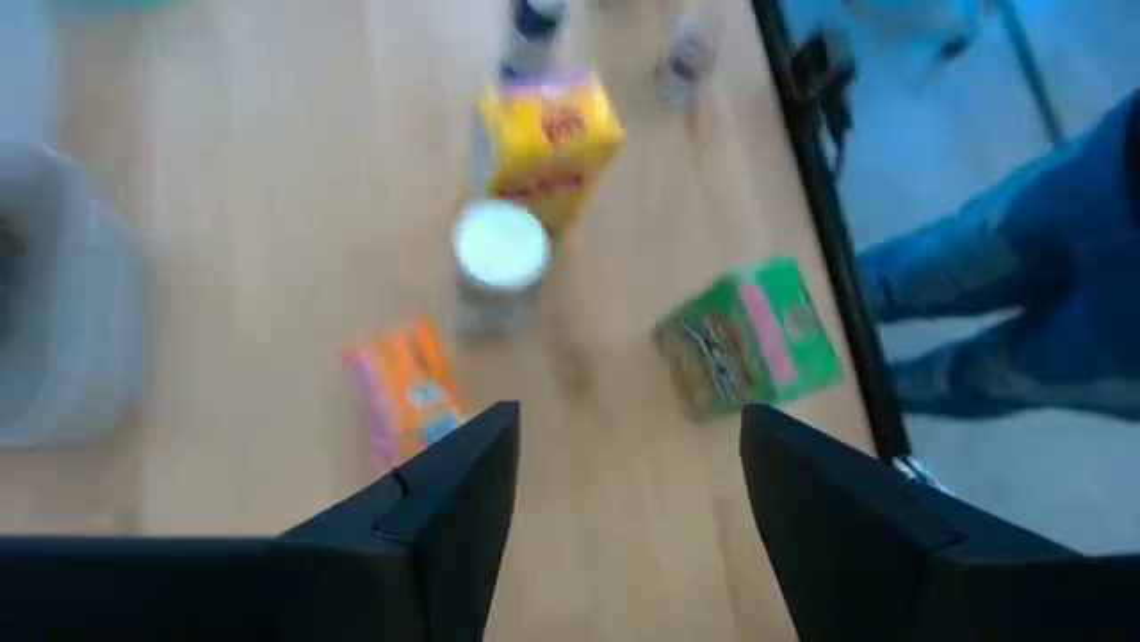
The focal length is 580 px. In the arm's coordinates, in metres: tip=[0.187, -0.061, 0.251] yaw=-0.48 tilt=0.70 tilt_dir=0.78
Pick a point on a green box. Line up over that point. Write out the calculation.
Green box: at (741, 341)
Where the gripper would land: (488, 485)
Gap right in the image: about 0.119 m
Gap up in the image: about 0.070 m
Image right, in the arm's axes = (cos(yaw), sin(yaw)) = (cos(-0.48), sin(-0.48)) = (0.887, -0.462)
Image up, in the arm's axes = (-sin(yaw), cos(yaw)) = (0.462, 0.887)
Move = gap right * image right + gap up * image up = 0.119 * (0.887, -0.462) + 0.070 * (0.462, 0.887) = (0.138, 0.007) m
New position = tip + move = (0.187, -0.061) + (0.138, 0.007) = (0.325, -0.054) m
Length of the move = sqrt(0.138^2 + 0.007^2) = 0.138 m
Lined up already (within 0.02 m)? 0.138 >= 0.02, so no
